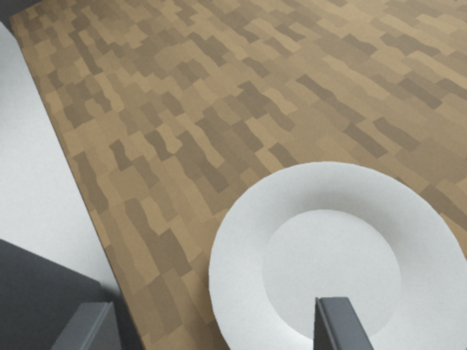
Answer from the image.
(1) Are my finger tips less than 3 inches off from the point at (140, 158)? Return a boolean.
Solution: false
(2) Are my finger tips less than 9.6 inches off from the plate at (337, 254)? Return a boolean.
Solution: true
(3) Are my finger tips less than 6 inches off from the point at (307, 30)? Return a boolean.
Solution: false
